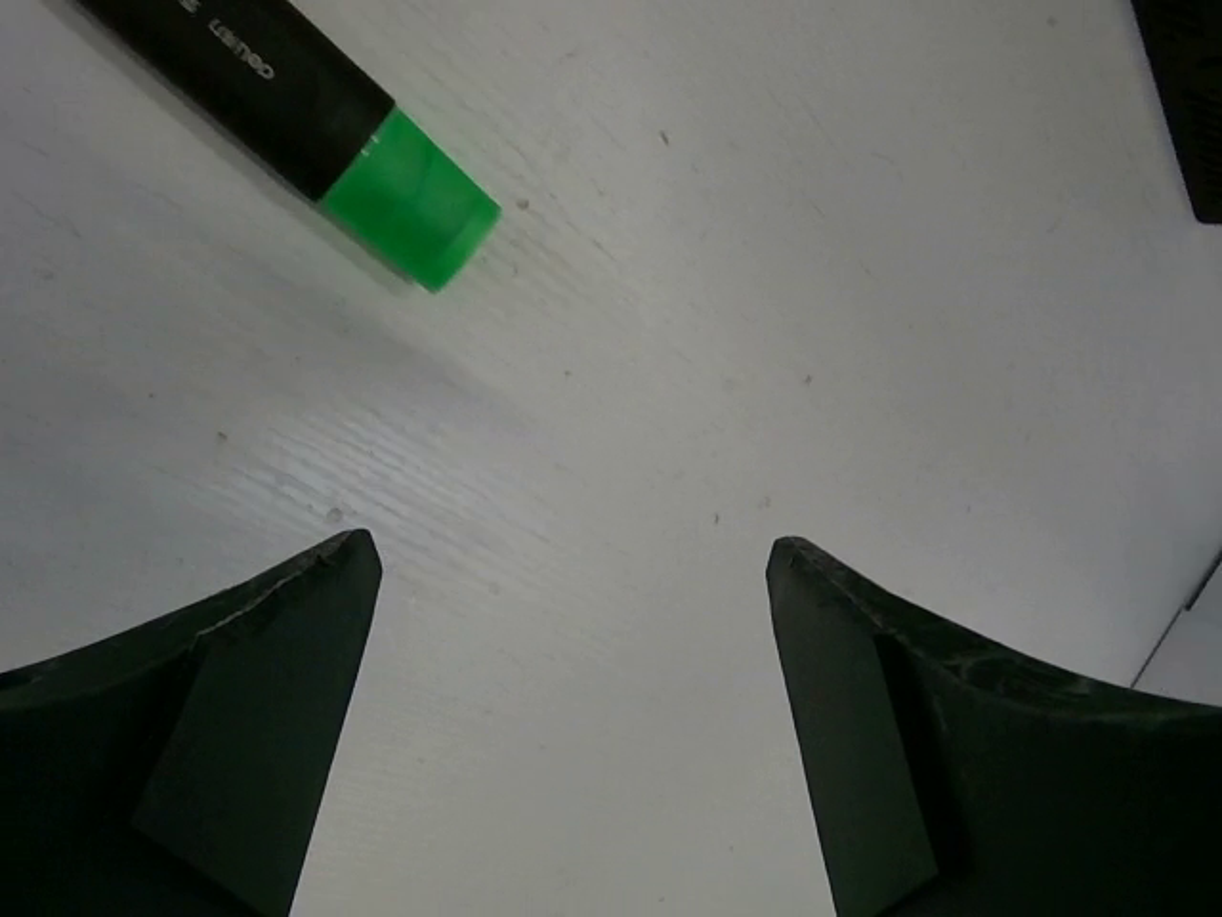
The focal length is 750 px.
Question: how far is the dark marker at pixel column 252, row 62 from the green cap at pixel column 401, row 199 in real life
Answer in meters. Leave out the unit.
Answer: 0.035

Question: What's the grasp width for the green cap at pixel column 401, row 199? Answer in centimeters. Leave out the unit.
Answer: 3.0

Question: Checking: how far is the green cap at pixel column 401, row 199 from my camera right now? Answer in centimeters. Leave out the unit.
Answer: 15.7

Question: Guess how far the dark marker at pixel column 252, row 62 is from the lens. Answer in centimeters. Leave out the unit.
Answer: 13.8

